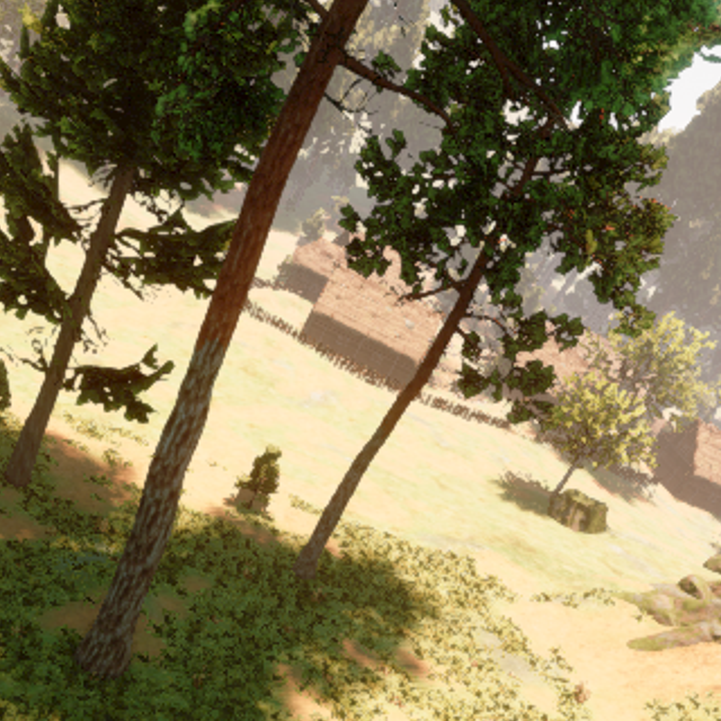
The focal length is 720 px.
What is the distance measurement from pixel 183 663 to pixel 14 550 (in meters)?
7.69

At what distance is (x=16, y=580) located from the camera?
2270 cm

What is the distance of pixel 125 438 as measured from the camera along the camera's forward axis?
37.5m

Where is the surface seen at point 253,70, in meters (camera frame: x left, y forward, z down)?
(3.85, 25.58, -10.01)

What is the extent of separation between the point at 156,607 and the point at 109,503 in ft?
26.2

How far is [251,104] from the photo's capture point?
64.9 feet

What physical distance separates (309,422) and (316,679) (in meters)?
29.3

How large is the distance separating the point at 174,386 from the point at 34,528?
68.2 ft

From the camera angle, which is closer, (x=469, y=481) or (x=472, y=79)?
(x=472, y=79)

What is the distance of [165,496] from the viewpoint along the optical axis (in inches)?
728

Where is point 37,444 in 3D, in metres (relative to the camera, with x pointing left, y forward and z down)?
(13.22, 28.18, 3.48)

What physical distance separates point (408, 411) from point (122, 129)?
1778 inches

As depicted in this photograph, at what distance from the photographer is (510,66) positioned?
1783cm

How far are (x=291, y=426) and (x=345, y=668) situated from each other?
25.9 metres

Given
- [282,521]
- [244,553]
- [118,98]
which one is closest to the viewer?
[118,98]

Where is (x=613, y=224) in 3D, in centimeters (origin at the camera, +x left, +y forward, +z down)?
(-862, 2605, -461)

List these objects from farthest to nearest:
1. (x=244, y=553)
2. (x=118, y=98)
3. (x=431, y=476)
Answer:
(x=431, y=476)
(x=244, y=553)
(x=118, y=98)

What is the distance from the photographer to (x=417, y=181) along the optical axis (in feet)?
80.4

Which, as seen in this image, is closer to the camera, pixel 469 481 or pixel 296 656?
pixel 296 656

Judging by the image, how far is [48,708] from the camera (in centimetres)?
1772

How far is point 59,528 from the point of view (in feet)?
89.7

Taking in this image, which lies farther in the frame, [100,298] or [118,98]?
[100,298]

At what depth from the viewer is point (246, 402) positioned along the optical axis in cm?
4991
